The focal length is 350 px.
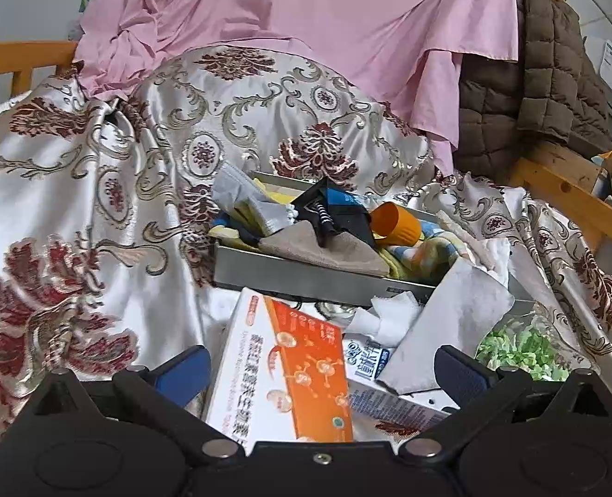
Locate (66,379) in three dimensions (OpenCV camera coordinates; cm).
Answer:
(-6.9, 3.6, 7.7)

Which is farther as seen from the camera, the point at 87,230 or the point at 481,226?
the point at 481,226

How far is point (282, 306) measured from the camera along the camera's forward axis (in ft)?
0.766

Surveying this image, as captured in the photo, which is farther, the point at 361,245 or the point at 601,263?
the point at 601,263

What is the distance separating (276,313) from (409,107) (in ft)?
2.645

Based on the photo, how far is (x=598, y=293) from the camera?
36.8 cm

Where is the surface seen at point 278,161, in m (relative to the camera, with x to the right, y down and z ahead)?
(-0.046, -0.145, 0.565)

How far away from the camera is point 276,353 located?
0.192 m

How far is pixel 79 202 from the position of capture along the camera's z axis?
0.221 meters

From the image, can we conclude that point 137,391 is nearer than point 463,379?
Yes

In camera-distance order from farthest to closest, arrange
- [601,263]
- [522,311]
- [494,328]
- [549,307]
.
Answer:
1. [601,263]
2. [549,307]
3. [522,311]
4. [494,328]

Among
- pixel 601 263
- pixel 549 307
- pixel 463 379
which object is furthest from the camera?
pixel 601 263

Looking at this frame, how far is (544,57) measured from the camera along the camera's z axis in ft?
2.022

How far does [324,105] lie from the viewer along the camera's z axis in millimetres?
639

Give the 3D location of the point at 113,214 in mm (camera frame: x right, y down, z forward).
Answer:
(-180, -33, 289)

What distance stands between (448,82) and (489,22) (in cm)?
23.4

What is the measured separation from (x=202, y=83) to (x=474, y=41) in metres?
0.679

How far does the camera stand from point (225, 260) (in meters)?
0.292

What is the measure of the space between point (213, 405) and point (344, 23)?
3.571ft

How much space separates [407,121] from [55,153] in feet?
2.599

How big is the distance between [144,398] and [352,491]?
5.7 cm

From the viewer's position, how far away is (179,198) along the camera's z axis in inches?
15.36

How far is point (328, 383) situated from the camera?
19.0 centimetres
